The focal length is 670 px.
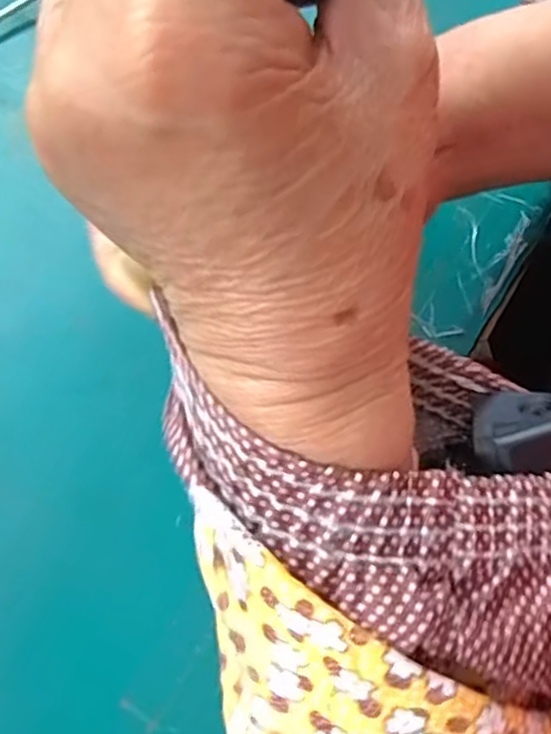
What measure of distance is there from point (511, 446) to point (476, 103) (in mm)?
95

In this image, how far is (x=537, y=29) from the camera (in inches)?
7.14

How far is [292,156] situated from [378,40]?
1.12 inches

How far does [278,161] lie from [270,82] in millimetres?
13

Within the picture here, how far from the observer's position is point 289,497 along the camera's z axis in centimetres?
14.9

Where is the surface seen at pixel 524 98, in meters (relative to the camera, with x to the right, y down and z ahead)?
(0.072, -0.078, 0.181)

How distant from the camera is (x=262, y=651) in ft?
0.525

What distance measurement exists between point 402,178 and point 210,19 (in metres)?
0.046

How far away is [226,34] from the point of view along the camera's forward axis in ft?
0.315

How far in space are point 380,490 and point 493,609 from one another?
42mm

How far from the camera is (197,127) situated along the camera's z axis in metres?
0.102

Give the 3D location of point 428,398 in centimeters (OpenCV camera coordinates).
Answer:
(4.6, 0.9, 19.7)

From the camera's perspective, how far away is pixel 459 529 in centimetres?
15.5

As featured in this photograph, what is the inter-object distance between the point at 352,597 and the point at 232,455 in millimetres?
40

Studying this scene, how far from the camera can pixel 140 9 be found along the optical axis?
9.5 centimetres

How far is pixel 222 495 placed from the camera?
0.157 meters

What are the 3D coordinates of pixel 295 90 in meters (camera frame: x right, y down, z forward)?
(0.003, -0.044, 0.104)

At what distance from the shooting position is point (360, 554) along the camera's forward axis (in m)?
0.148
